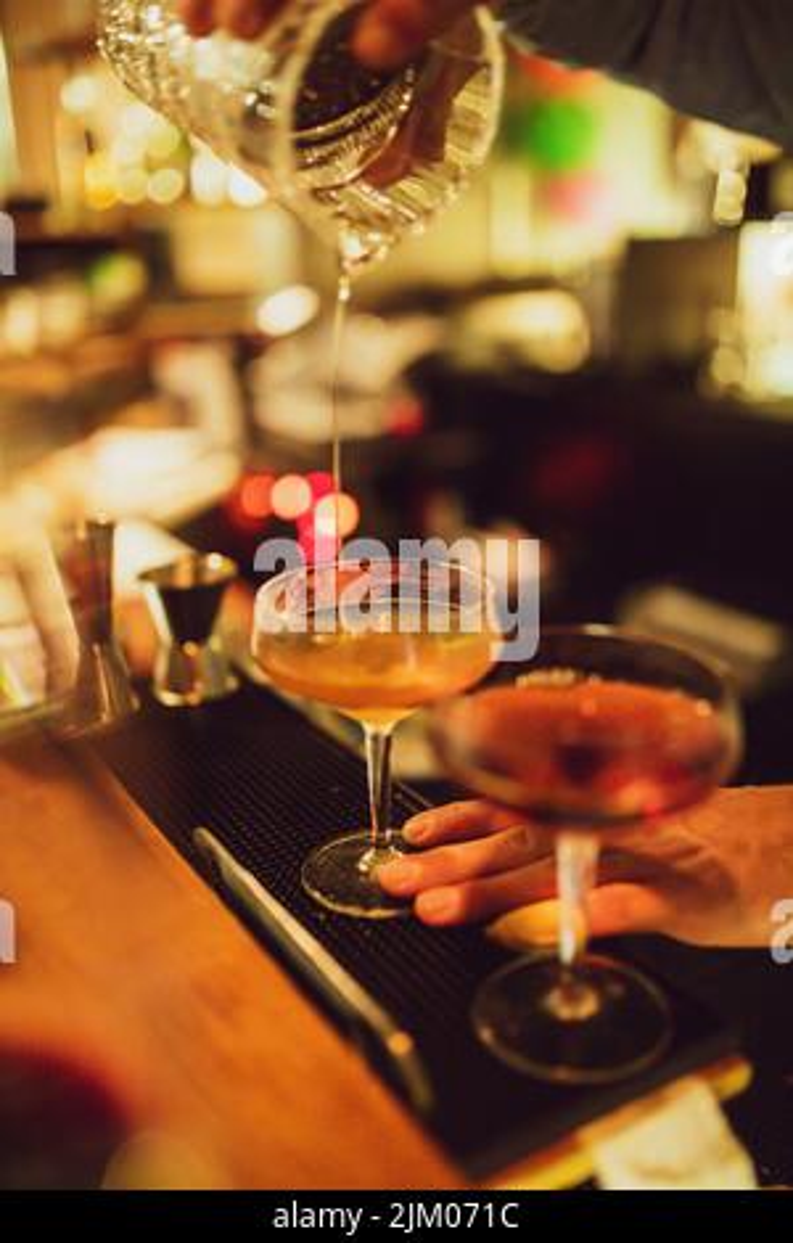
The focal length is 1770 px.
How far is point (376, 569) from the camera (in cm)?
72.0
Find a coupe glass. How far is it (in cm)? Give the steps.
Pixel: (588, 792)
Opposite edges: (561, 1077), (609, 633)
Span in the image = sqrt((609 - 561)^2 + (1077 - 633)^2) = 447 px
Physical span ≈ 15.5 cm
Distance = focal length * physical span / span in the image = 1770 * 15.5 / 447 = 61.4 cm
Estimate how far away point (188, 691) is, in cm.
84.2
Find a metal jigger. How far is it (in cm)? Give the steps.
Pixel: (96, 636)
Opposite edges: (93, 519), (99, 728)
Span in the image = sqrt((99 - 93)^2 + (728 - 519)^2) = 209 px
Physical span ≈ 10.0 cm
Distance = focal length * physical span / span in the image = 1770 * 10.0 / 209 = 84.7 cm
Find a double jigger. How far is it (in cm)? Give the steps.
Pixel: (191, 630)
Opposite edges: (188, 554), (191, 707)
Span in the image = sqrt((191 - 188)^2 + (707 - 554)^2) = 153 px
Physical span ≈ 7.3 cm
Distance = focal length * physical span / span in the image = 1770 * 7.3 / 153 = 84.5 cm
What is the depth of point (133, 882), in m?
0.686
